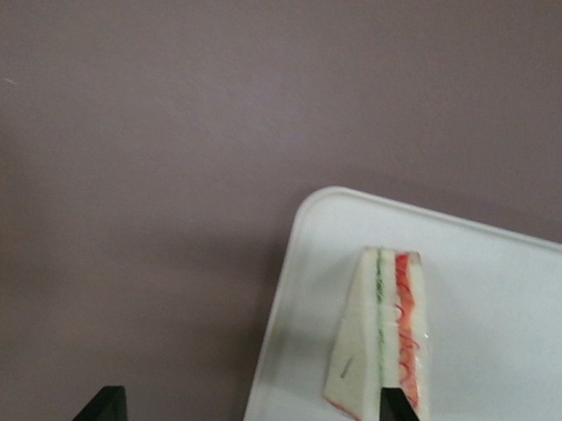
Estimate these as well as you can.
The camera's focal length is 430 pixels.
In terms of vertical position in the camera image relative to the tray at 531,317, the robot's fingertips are further down.
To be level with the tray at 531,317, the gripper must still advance 21.2 cm.
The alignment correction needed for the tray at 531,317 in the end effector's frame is 22.8 cm to the right and 3.9 cm down.
